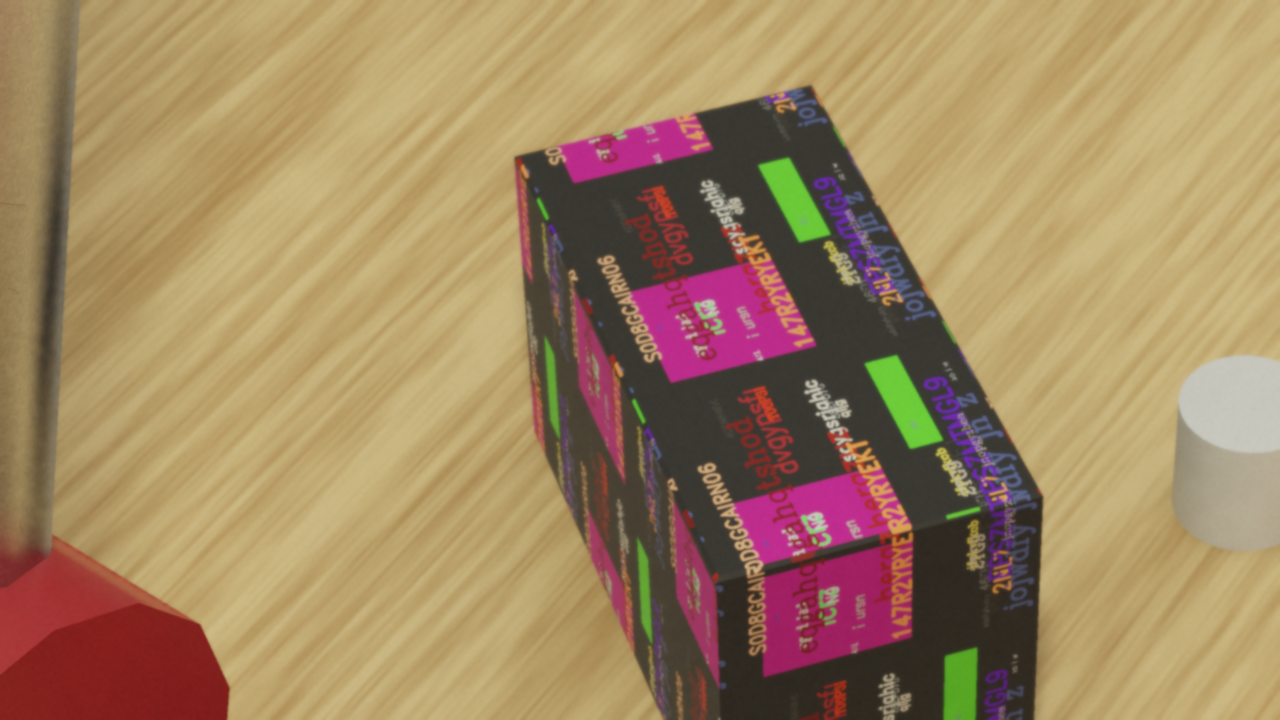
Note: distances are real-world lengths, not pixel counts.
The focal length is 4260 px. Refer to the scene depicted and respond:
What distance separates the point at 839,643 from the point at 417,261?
0.632 ft

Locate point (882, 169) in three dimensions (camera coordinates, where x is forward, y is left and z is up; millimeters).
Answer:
(947, -54, 42)

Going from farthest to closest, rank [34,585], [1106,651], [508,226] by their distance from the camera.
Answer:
[508,226], [1106,651], [34,585]

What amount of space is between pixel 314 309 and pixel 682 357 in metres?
0.150

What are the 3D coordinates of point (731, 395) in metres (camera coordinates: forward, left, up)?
(0.785, -0.017, -0.007)

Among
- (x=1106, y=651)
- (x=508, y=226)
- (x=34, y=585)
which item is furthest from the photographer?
(x=508, y=226)

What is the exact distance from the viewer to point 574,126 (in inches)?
37.84

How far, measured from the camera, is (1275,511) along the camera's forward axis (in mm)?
851

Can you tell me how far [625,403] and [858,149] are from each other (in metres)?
0.178

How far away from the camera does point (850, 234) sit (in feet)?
2.677

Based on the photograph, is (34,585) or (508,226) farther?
(508,226)

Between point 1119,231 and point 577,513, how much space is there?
14.6cm

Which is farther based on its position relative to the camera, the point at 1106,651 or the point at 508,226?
the point at 508,226

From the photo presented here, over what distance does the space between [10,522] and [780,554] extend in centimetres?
17.9

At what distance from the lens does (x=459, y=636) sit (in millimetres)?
849

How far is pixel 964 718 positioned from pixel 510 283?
0.175 metres

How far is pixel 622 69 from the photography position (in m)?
0.975

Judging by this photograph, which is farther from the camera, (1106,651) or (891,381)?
(1106,651)

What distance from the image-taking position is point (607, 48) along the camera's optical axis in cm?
98.1

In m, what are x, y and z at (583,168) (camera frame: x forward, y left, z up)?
(0.833, 0.011, 0.037)

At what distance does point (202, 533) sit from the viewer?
872mm

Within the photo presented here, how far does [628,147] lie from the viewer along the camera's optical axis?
0.837 m

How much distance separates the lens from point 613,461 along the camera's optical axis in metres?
0.815
